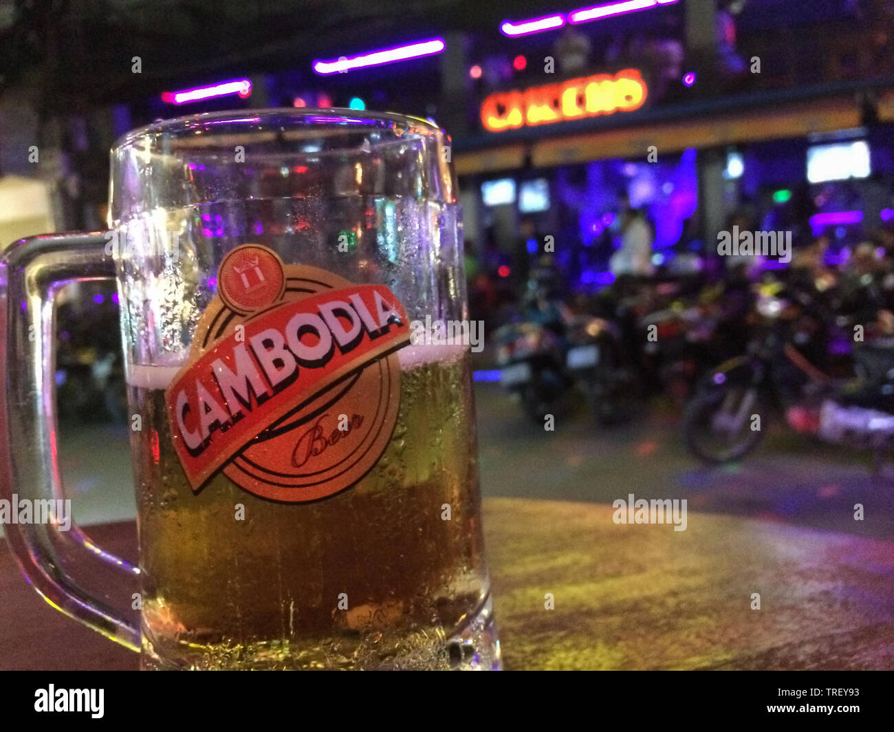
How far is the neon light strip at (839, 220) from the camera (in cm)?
594.5
